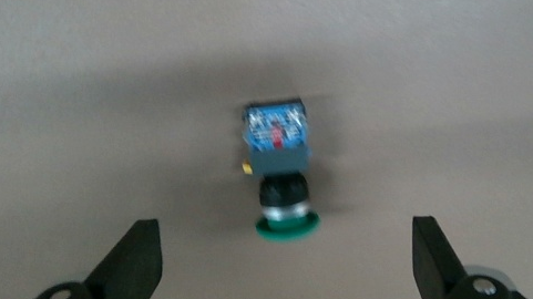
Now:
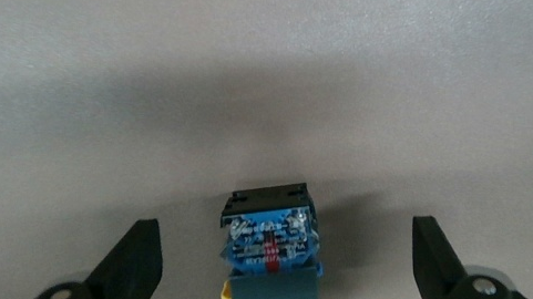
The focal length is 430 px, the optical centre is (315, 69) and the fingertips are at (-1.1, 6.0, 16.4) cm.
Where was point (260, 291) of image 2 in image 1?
[270, 162]
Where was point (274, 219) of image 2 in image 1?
[279, 114]
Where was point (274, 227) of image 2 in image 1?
[279, 119]
